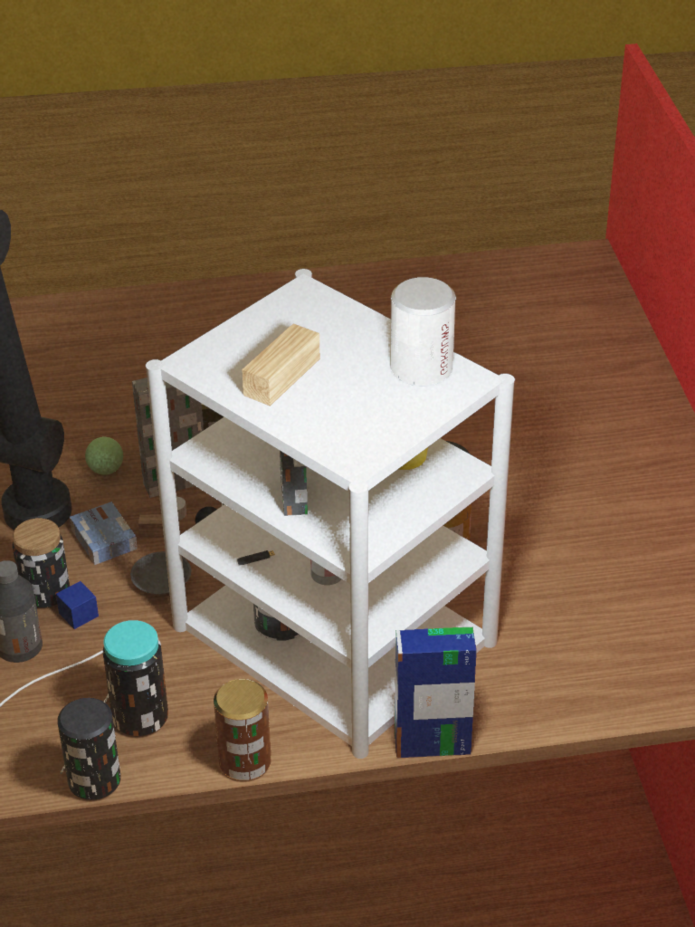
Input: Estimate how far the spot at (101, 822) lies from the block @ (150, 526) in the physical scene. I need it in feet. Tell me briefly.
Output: Best guess: 3.1 feet.
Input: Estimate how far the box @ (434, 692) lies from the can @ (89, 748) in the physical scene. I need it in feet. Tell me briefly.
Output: Best guess: 1.4 feet.
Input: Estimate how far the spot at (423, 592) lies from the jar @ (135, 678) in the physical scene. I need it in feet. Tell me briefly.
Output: Best guess: 1.2 feet.
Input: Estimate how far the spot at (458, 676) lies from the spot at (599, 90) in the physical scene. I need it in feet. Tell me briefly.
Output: Best guess: 11.6 feet.
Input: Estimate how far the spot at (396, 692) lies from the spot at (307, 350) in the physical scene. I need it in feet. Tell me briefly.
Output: Best guess: 1.4 feet.
